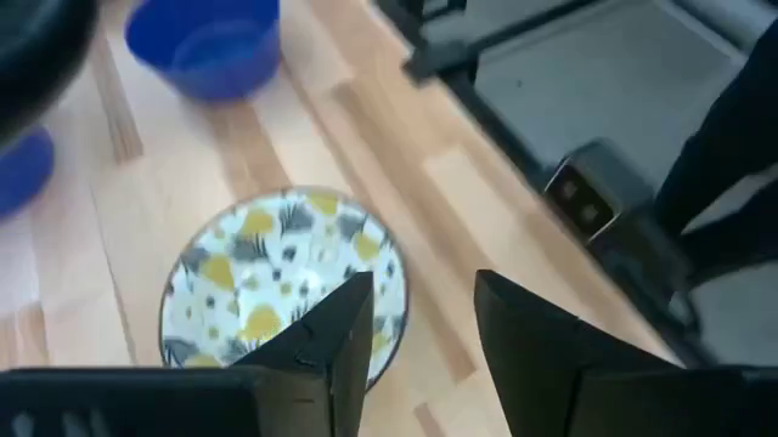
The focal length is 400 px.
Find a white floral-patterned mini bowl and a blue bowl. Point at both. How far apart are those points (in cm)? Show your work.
White floral-patterned mini bowl: at (280, 249), depth ≈ 23.6 cm
Blue bowl: at (207, 41), depth ≈ 34.2 cm
Offset in the image plane ≈ 19.9 cm
Depth offset = 34.2 - 23.6 = 10.6 cm
Distance = √(offset in the image plane² + depth offset²) = √(19.9² + 10.6²) = 22.5 cm
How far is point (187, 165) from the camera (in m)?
0.29
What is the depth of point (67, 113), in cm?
32.5
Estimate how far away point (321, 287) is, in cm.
23.8
